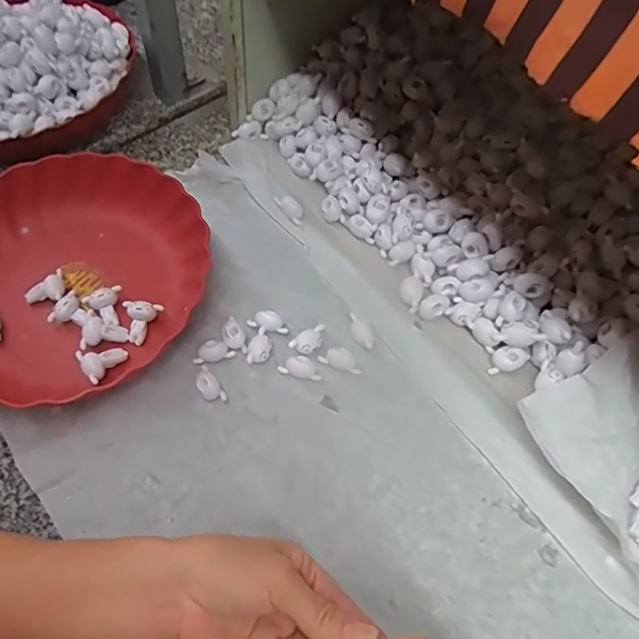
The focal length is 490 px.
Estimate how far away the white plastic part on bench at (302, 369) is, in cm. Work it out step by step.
Opposite edges: (277, 367), (320, 379)
Actual span ≈ 3.6 cm
Span in the image = sqrt((320 - 277)^2 + (379 - 367)^2) = 45 px
Distance from the camera = focal length * actual span / span in the image = 490 * 3.6 / 45 = 39.2 cm
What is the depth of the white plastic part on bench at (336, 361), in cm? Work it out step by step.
Opposite edges: (317, 358), (357, 367)
Actual span ≈ 3.3 cm
Span in the image = sqrt((357 - 317)^2 + (367 - 358)^2) = 41 px
Distance from the camera = focal length * actual span / span in the image = 490 * 3.3 / 41 = 39.4 cm
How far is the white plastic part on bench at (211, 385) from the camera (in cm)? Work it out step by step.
Opposite edges: (201, 365), (223, 401)
Actual span ≈ 3.3 cm
Span in the image = sqrt((223 - 201)^2 + (401 - 365)^2) = 42 px
Distance from the camera = focal length * actual span / span in the image = 490 * 3.3 / 42 = 38.5 cm
